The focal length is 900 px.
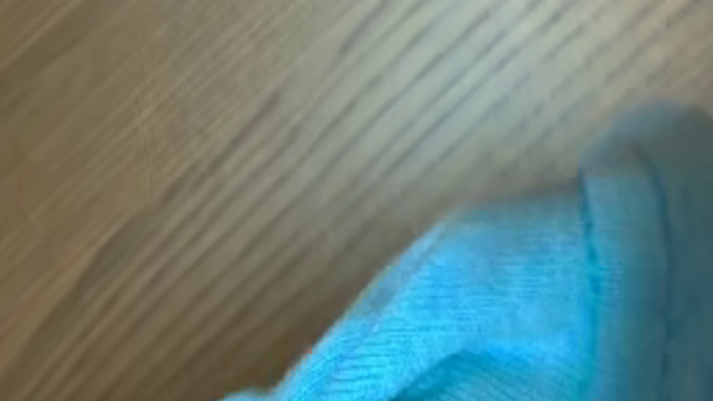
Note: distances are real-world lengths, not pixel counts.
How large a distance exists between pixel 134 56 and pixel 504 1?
0.166 m

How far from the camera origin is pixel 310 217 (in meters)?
0.386

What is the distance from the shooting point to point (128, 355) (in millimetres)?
419

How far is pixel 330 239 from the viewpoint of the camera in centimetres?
38.5

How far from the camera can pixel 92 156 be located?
41.1cm

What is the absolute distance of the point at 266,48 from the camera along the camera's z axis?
1.251 ft

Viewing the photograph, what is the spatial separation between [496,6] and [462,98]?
1.51 inches

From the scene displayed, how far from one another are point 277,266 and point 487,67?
12.4 centimetres

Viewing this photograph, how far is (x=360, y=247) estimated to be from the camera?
382 millimetres

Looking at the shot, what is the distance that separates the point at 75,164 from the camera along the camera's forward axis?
414 mm

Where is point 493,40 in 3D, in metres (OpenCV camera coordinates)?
(0.054, -0.064, 0.356)

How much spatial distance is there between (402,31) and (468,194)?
2.82 inches

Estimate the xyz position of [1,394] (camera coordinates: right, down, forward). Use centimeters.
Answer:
(-17.6, 9.6, 44.2)

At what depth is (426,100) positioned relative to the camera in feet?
1.201

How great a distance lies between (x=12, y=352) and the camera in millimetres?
437

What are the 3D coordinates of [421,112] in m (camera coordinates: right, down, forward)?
(0.026, -0.037, 0.368)

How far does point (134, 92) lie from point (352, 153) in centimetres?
10.6

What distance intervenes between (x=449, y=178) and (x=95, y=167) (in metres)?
0.165
